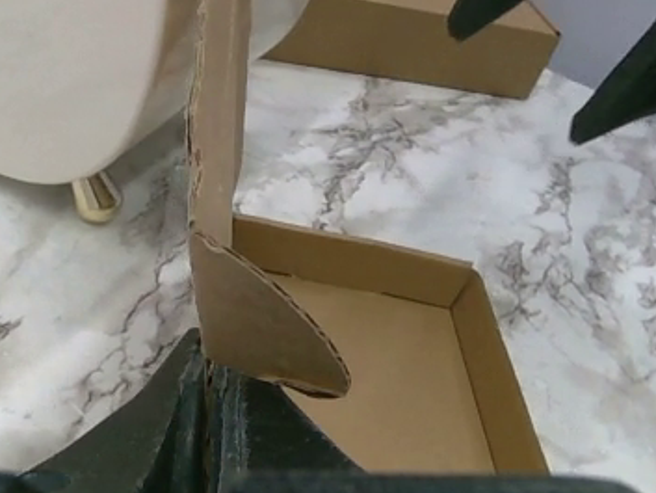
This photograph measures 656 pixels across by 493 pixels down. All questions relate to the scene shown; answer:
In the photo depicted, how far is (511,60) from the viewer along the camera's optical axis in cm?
60.6

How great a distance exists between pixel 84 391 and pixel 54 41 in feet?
0.479

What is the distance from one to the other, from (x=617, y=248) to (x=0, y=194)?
0.388 metres

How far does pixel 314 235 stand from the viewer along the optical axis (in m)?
0.361

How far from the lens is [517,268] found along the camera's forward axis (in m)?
0.451

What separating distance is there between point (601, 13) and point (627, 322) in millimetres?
386

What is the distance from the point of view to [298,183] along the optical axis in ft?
1.488

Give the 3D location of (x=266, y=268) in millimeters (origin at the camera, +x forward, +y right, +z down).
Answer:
(376, -32, 12)

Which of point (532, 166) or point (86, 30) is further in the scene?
point (532, 166)

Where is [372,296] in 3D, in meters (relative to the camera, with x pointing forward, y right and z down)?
(0.389, 0.023, 0.026)

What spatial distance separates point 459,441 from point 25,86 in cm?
25.2

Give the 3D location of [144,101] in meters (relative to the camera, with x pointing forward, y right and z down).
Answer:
(0.296, -0.076, -0.060)

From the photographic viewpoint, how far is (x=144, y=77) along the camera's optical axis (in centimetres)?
28.6

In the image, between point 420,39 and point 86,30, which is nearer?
point 86,30

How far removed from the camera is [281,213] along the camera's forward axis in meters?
0.425

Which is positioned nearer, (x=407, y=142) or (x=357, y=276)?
(x=357, y=276)

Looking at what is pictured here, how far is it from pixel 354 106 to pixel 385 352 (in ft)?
0.798

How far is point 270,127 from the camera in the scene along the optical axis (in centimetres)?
49.2

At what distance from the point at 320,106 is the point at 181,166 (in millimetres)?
142

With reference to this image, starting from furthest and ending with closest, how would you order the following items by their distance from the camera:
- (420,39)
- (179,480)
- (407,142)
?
(420,39) → (407,142) → (179,480)

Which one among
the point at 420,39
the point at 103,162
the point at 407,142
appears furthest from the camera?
the point at 420,39

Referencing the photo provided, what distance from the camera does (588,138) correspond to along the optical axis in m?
0.294

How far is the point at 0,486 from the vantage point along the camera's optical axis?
0.106ft
